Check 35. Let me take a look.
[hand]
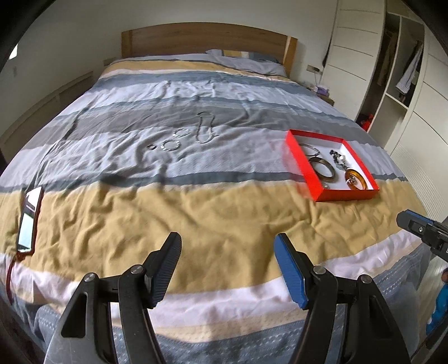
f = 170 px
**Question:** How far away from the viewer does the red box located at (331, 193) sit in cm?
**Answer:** around 29 cm

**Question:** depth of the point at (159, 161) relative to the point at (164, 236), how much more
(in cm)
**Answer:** around 11 cm

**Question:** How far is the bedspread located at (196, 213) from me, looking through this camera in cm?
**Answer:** around 25 cm

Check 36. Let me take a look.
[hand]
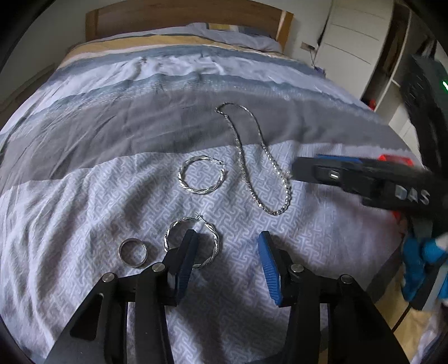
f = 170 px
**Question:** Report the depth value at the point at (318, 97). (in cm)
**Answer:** around 38 cm

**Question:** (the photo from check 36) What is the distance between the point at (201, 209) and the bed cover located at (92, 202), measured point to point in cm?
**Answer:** around 9 cm

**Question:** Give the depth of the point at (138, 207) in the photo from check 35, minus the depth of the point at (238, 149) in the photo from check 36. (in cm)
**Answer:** 6 cm

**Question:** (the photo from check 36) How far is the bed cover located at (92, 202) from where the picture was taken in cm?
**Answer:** around 11 cm

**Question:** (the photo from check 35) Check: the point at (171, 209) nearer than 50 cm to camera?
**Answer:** yep

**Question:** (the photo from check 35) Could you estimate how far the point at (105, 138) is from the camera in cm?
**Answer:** around 35 cm

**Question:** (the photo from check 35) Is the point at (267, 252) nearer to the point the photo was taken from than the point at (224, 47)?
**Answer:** yep

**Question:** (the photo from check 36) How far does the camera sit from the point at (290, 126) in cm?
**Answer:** around 23 cm

